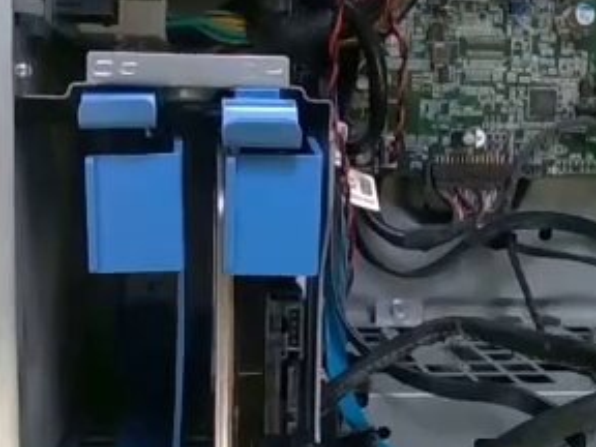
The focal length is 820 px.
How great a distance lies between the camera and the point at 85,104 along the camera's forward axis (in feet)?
0.563

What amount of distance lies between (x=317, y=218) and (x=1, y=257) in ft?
0.221

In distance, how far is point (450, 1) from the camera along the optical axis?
12.61 inches

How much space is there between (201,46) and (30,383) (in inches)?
4.63

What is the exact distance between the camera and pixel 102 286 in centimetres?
31.3

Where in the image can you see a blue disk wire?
[352,406]

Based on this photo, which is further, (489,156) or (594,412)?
(489,156)

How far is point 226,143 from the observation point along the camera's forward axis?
0.173m

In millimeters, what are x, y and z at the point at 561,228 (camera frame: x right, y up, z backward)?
(109, -2, -346)

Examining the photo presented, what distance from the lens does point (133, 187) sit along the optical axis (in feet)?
0.587

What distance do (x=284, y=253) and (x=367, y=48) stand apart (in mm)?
91

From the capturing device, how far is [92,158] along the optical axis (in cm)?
17.6

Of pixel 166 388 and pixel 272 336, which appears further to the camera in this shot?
pixel 166 388

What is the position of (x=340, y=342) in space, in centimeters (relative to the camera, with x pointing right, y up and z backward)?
(1.3, -3.7, -25.4)

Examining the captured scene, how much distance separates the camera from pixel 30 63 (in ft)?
0.571

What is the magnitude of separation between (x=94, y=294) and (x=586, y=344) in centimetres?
18.2

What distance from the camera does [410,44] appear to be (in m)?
0.323

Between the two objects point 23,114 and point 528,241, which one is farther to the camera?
point 528,241
